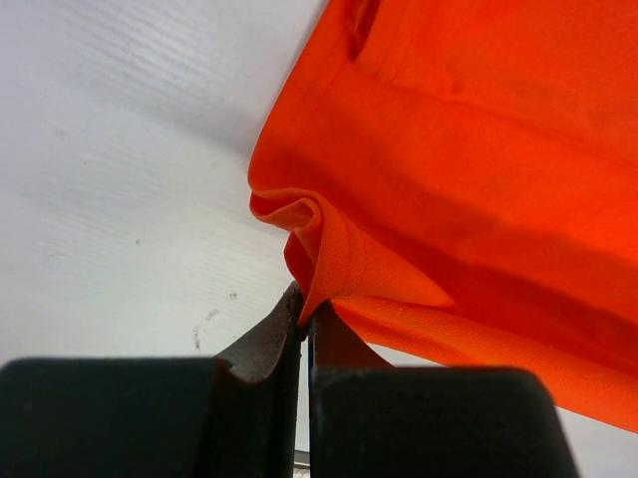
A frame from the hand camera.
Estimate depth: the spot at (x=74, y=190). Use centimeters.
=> 17.9
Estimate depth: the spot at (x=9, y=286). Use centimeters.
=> 21.3
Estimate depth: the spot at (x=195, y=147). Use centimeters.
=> 17.2
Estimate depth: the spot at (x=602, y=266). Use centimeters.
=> 22.7
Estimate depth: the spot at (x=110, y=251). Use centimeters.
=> 20.3
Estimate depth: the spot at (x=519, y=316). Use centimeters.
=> 23.7
